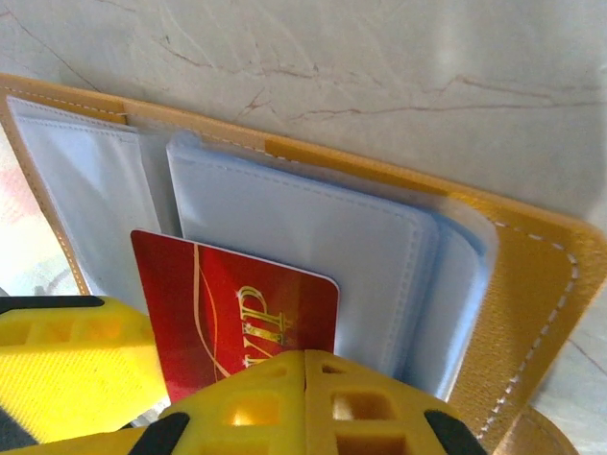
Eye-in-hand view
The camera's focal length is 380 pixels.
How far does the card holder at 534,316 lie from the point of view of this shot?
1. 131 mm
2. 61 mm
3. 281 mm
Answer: 2.
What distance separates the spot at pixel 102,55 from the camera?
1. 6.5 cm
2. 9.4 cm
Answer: 2.
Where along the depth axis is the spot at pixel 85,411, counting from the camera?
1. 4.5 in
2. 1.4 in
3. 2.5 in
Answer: 1.
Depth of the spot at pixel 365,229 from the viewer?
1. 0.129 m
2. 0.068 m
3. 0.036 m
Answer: 2.
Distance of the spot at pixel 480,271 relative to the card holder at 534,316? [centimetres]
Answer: 1.1 cm.
